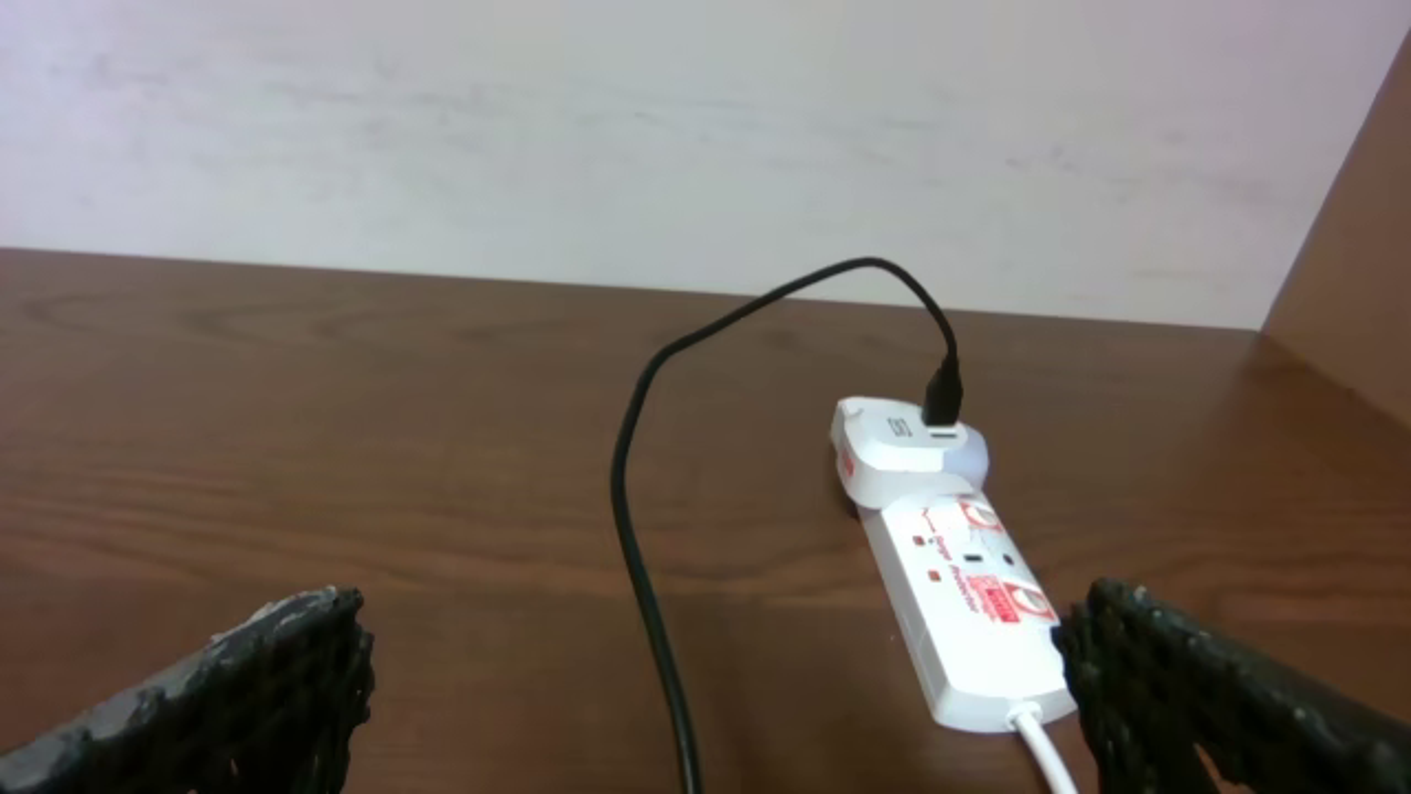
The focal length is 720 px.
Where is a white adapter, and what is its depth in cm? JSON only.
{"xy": [977, 616], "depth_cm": 30.0}
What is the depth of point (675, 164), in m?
0.571
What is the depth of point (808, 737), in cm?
26.9
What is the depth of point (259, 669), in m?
0.075
